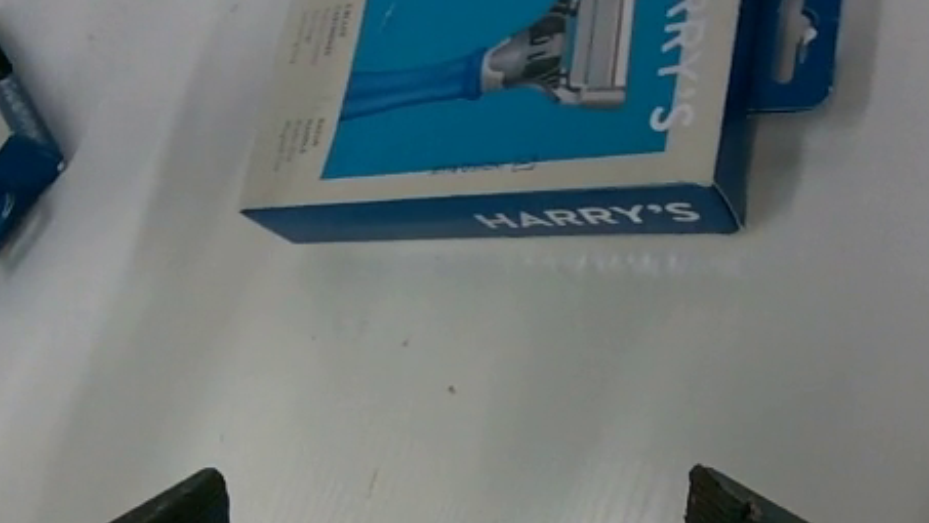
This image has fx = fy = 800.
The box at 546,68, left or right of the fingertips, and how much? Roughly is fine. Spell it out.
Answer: Right: one inch.
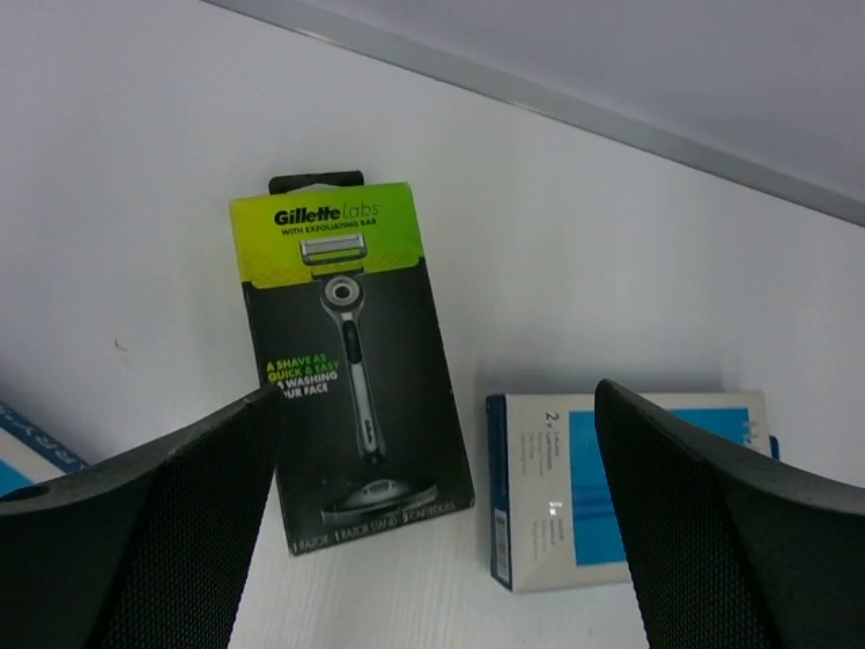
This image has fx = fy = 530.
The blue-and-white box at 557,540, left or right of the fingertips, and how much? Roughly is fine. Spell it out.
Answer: Right: three inches.
